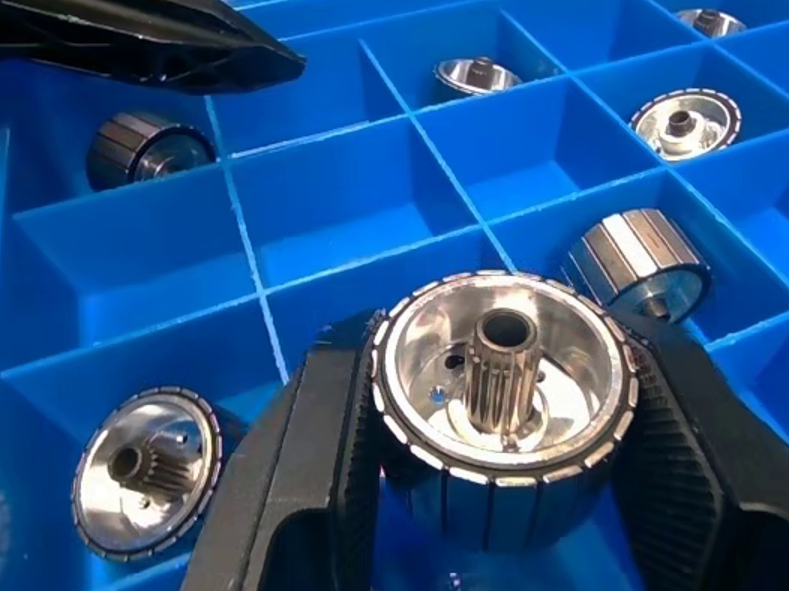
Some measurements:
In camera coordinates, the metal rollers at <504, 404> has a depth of 78 mm.
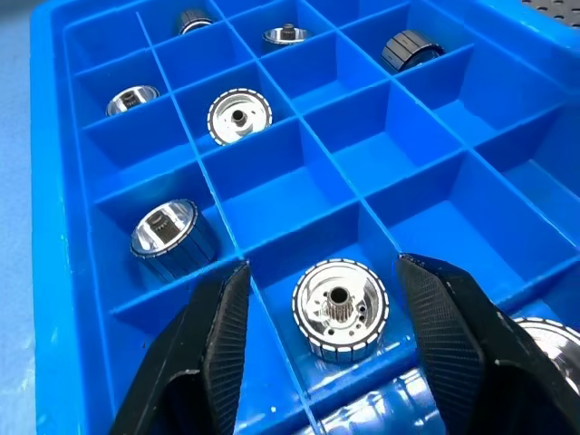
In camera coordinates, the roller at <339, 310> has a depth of 131 mm.
